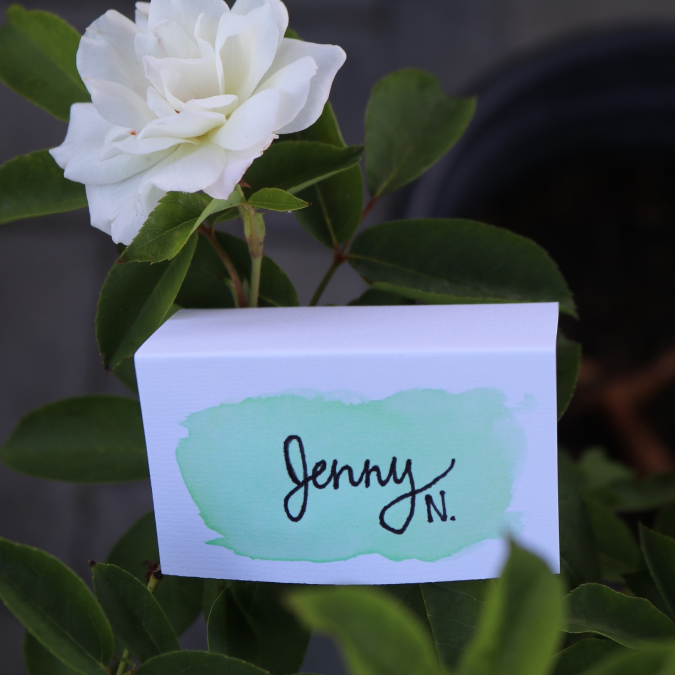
The folded white card at (351, 441) — depth?
228 mm.

Give an estimate of the overall length of the green leaf at (456, 264).
52 mm.

What's the physical length of the folded white card at (351, 441)?
83 mm.

